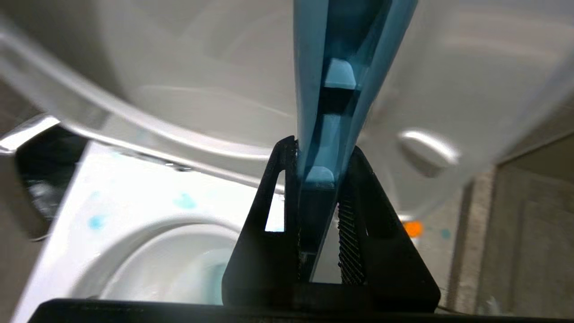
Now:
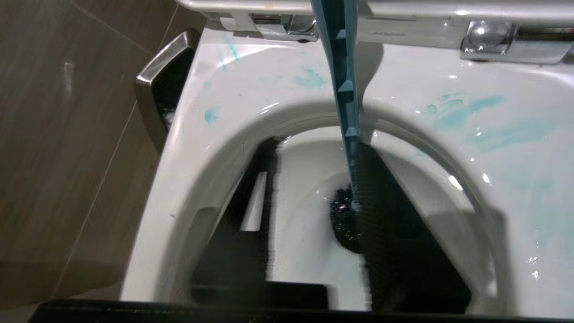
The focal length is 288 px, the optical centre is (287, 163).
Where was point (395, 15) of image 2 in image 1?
[240, 179]
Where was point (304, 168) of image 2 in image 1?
[179, 254]
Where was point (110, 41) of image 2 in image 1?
out of view
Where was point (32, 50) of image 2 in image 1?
out of view
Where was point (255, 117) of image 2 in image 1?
[139, 227]
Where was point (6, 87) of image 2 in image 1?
out of view
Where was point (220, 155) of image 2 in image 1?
[105, 256]
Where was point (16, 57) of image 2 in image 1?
out of view
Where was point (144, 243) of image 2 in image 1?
out of view
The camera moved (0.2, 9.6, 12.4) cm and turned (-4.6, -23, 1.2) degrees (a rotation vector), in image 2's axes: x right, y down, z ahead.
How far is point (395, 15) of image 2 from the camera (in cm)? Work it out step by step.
In image 1: (240, 179)
Lens distortion: small
With the camera's turn undone = (240, 179) rotated by (4.6, 23, -1.2) degrees = (358, 155)
Shift in y = 155 - 15 = 140 px
Pixels from centre = 155 - 163 = -8 px
Depth = (focal length · move down - pixels from centre · move ahead) / shift = (288 · 9.6 - (-8) · 12.4) / 140 = (2764.8 - (-99.2)) / 140 = 2864 / 140 = 20.5 cm
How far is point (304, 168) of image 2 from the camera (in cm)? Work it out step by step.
In image 1: (179, 254)
Lens distortion: small
With the camera's turn undone = (179, 254) rotated by (4.6, 23, -1.2) degrees = (302, 225)
Shift in y = 225 - 168 = 57 px
Pixels from centre = 225 - 163 = 62 px
Depth = (focal length · move down - pixels from centre · move ahead) / shift = (288 · 9.6 - 62 · 12.4) / 57 = (2764.8 - 768.8) / 57 = 1996 / 57 = 35.0 cm
